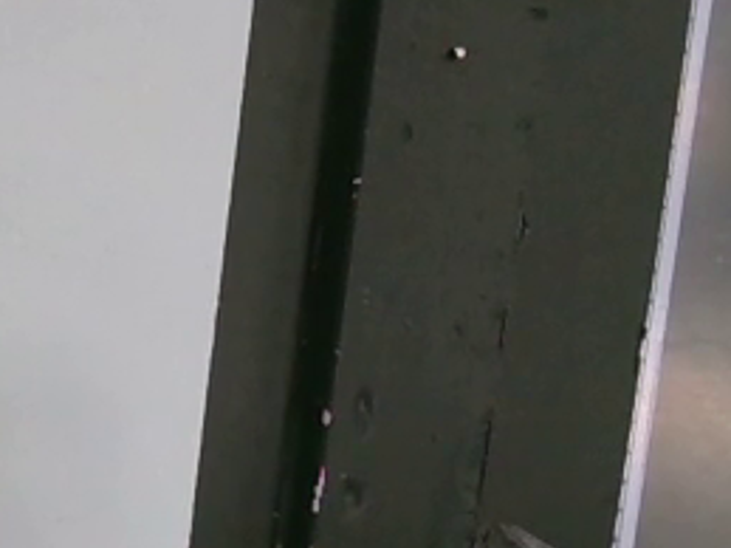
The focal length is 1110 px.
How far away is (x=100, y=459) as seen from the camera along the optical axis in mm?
337

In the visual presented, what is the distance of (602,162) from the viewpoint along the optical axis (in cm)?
41.4

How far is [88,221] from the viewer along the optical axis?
33.9 cm

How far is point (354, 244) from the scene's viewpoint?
1.226ft

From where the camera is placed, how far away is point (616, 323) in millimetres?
415

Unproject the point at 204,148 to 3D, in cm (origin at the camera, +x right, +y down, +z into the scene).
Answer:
(-5.2, -4.0, 35.6)

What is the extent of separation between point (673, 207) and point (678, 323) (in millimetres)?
42

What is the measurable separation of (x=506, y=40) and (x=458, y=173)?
1.89 inches

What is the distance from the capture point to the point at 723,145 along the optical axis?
436 millimetres

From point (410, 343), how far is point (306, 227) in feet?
0.173

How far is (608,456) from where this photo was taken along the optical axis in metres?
0.412

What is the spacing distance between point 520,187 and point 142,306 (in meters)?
0.139

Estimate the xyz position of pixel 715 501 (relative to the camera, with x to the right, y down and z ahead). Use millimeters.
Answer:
(131, 87, 434)

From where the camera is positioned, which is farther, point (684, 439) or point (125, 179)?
point (684, 439)

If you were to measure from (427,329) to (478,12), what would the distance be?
10.7 cm

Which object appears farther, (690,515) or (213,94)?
(690,515)

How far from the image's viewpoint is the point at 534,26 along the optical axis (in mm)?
403

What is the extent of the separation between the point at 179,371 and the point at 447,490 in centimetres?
10.4

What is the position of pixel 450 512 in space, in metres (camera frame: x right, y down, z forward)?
(0.029, 0.083, 0.385)

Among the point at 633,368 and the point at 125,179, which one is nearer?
the point at 125,179

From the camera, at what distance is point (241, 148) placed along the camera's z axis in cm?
36.5
